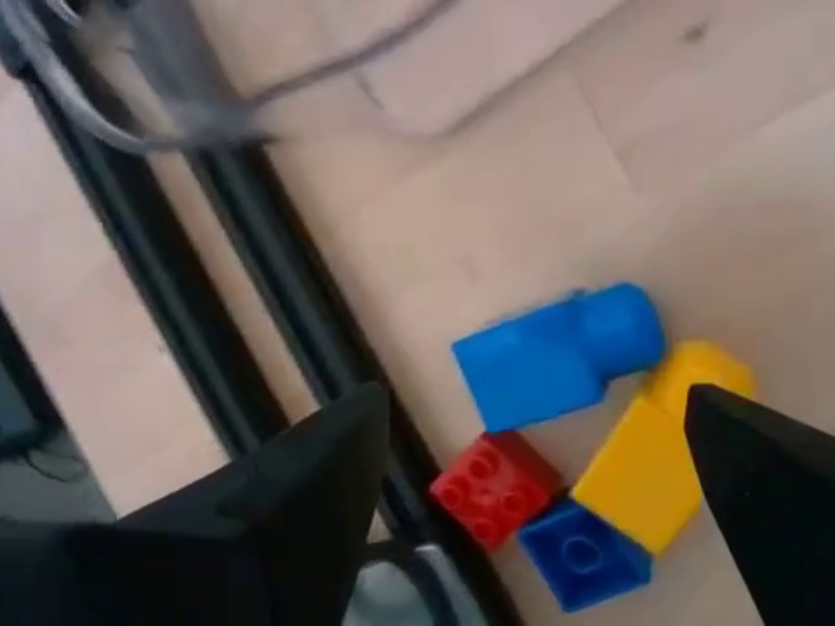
- On a slide of this picture viewed from its reverse side, which way from the red cube near <491, 487> is the yellow bar near <661, 456>, left or right?
= left
- Is it false that the blue bar near <552, 355> sits right of the photo's centre?
= no
- If the yellow bar near <661, 456> were pushed directly away from the red cube near <491, 487>, would it move to the left or right in the image?
= right
